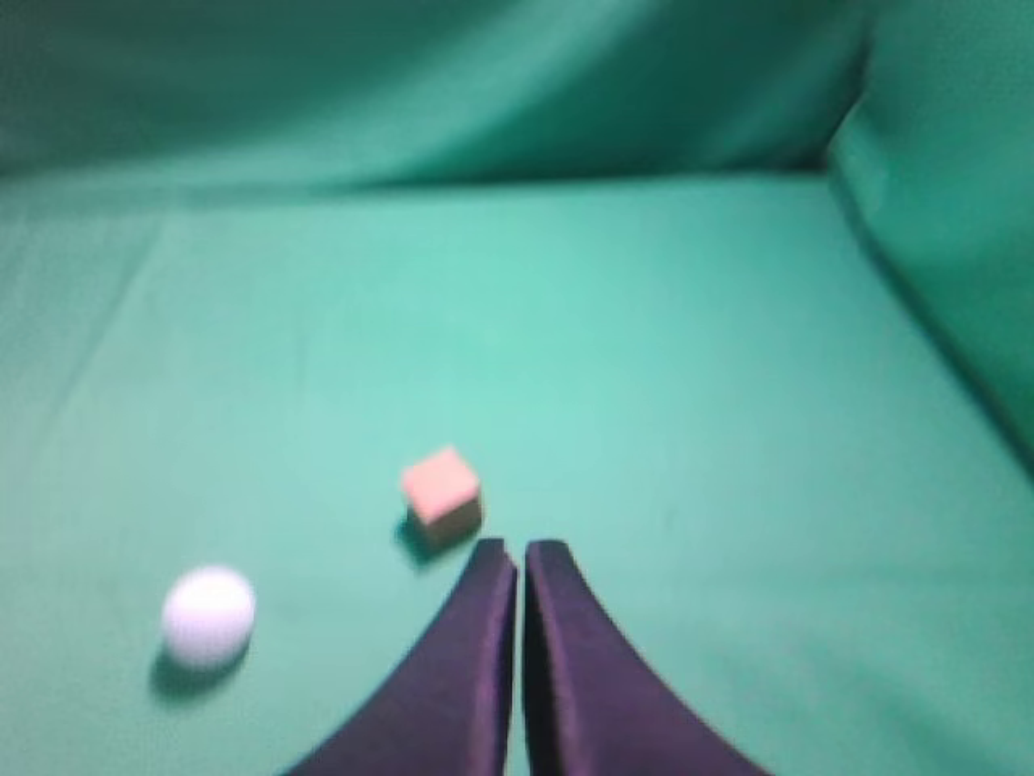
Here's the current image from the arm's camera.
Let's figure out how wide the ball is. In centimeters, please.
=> 3.9
